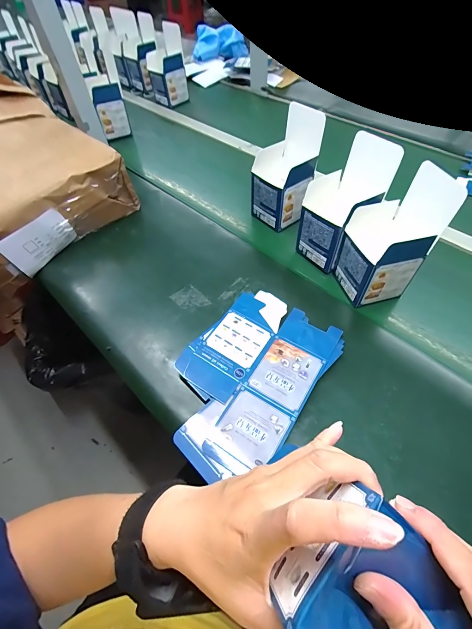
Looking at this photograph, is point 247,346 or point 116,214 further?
point 116,214

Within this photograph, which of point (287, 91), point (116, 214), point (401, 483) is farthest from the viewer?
point (287, 91)

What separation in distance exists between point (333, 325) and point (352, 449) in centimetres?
16.5

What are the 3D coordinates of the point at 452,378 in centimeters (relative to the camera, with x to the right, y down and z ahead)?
(28.2, 8.3, 40.1)

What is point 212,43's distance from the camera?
1026 mm

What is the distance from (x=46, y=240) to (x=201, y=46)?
91.3cm

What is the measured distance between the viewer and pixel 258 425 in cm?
37.4

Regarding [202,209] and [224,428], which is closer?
[224,428]

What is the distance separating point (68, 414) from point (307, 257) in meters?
1.091

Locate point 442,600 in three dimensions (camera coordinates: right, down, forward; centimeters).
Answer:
(11.2, 15.6, 16.8)

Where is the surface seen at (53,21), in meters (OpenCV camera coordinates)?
(-0.322, -0.518, 0.545)

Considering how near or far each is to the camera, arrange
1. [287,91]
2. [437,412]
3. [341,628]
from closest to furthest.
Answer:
[341,628], [437,412], [287,91]

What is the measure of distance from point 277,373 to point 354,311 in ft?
0.554

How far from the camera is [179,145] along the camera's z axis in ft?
2.941

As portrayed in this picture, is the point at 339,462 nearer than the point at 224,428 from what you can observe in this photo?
Yes

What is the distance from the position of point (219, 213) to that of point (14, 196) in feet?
1.151

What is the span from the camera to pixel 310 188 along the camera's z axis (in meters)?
0.482

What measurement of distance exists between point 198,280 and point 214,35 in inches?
39.07

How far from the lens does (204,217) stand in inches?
24.48

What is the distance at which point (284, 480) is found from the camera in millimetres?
181

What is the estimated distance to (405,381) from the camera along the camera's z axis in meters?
0.408

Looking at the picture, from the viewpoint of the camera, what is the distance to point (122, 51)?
94.2 centimetres

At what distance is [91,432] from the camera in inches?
42.82
